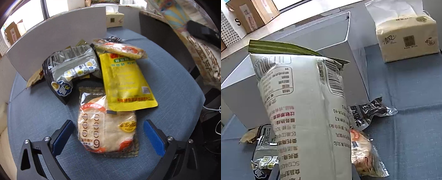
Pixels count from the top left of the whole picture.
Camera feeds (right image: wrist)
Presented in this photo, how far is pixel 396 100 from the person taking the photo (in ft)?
1.045

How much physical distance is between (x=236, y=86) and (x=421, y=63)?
14.85 inches

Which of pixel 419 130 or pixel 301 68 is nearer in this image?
pixel 301 68

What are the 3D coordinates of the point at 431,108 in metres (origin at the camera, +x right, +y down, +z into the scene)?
(0.155, 0.022, 0.274)

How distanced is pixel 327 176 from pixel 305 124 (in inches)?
1.01

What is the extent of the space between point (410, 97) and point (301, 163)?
0.898 feet

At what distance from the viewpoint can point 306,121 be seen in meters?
0.087

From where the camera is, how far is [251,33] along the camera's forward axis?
2.860 ft

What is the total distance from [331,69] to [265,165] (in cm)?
20.9

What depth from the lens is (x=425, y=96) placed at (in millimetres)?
298

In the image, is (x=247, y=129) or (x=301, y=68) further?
(x=247, y=129)

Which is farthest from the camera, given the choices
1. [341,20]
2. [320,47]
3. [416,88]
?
[320,47]

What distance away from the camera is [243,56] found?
0.636 metres

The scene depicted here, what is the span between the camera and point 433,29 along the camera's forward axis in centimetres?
35.5

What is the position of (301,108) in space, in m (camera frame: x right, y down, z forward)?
(-0.014, 0.008, 0.089)

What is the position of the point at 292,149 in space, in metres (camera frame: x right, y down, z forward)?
(-0.017, 0.026, 0.082)

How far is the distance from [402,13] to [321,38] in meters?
0.207

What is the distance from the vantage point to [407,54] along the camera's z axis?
0.404 m

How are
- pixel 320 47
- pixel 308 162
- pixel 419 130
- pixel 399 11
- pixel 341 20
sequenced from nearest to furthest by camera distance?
pixel 308 162, pixel 419 130, pixel 399 11, pixel 341 20, pixel 320 47

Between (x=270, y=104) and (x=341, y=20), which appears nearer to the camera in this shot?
(x=270, y=104)

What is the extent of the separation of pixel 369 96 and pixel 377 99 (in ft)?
0.082

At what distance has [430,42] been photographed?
1.226 feet

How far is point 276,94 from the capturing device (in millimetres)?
91
